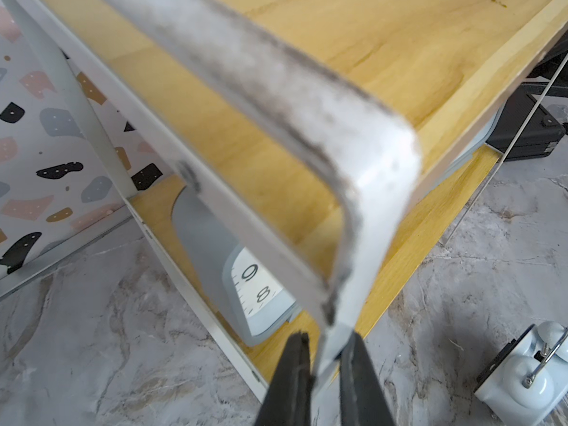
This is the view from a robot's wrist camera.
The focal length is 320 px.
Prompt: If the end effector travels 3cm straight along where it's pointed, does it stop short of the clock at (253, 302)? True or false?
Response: True.

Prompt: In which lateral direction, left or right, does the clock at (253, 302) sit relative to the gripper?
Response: Should be left.

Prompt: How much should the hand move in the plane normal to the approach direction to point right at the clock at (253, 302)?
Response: You'd move 3.7cm to the left and 4.2cm down.

